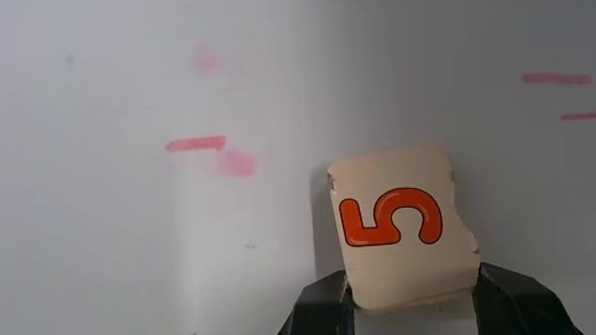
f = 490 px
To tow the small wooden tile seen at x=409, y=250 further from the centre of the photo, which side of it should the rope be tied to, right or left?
right
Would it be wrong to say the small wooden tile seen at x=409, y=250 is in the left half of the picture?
yes
